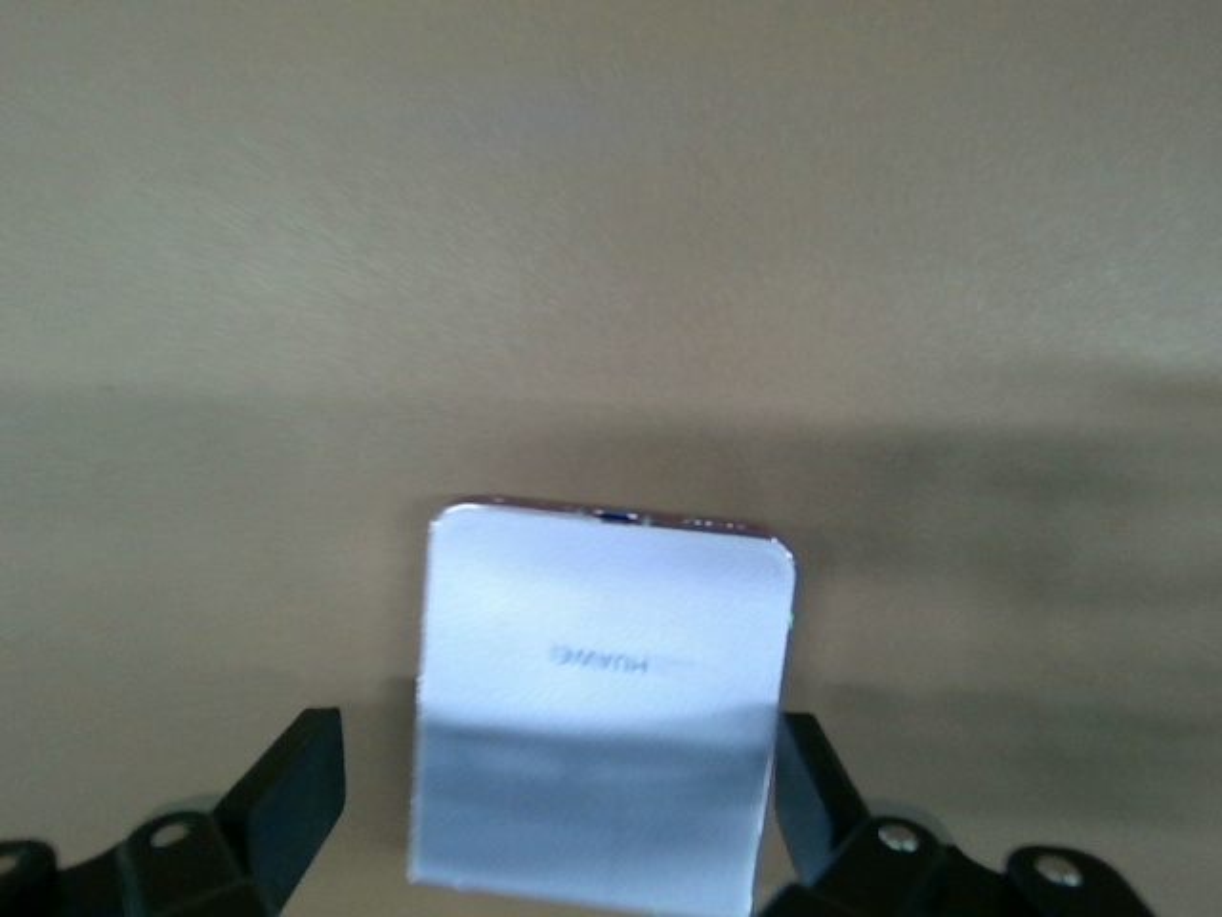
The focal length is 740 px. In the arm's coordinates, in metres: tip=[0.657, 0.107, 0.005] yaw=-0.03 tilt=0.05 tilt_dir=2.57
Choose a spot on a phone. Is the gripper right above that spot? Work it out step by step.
Phone: pixel (602, 698)
Going straight down, the gripper lands at: (567, 730)
Offset right in the image ≈ 0.009 m
Offset up in the image ≈ 0.010 m
Image right, in the arm's axes = (cos(yaw), sin(yaw)) = (cos(-0.03), sin(-0.03)) = (1.000, -0.030)
Image up, in the arm's axes = (-sin(yaw), cos(yaw)) = (0.030, 1.000)
Move = offset right · image right + offset up · image up = 0.009 · (1.000, -0.030) + 0.010 · (0.030, 1.000) = (0.009, 0.010) m
New position = tip + move = (0.657, 0.107) + (0.009, 0.010) = (0.666, 0.117) m
Distance to move = √(0.009² + 0.010²) = 0.013 m
Lined up (within 0.02 m)? 0.013 < 0.02, so yes
